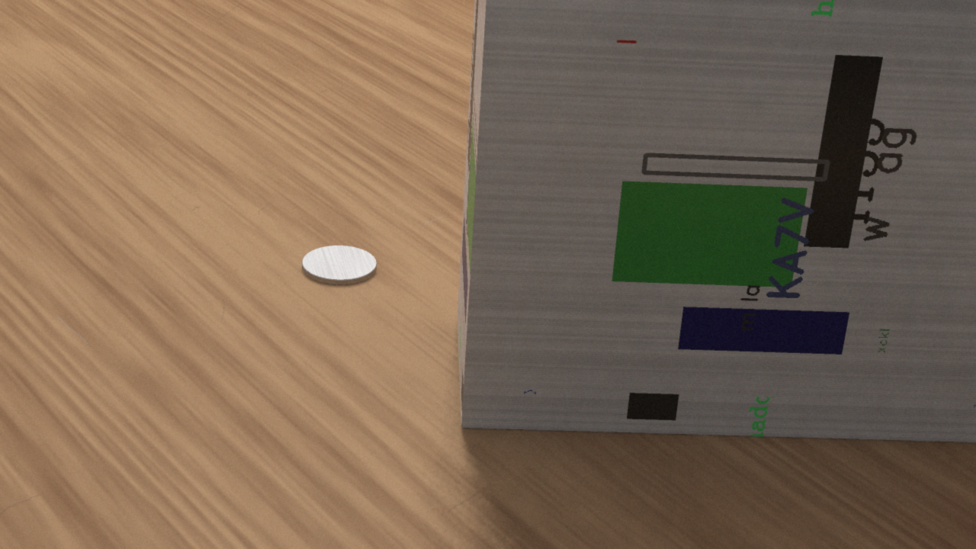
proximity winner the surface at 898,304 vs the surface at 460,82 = surface at 898,304
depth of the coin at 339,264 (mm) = 509
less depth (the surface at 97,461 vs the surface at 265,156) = surface at 97,461
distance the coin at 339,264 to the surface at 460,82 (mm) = 174
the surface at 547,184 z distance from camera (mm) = 400
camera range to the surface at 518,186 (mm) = 400
